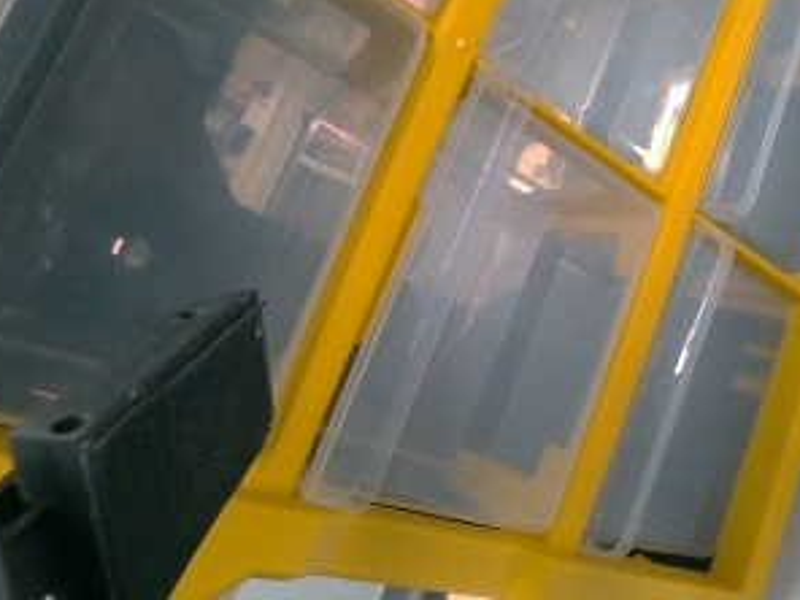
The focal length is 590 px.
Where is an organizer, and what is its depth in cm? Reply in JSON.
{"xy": [452, 439], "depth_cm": 16.4}
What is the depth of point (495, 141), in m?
0.163
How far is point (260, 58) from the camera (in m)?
0.133
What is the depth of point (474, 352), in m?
0.167
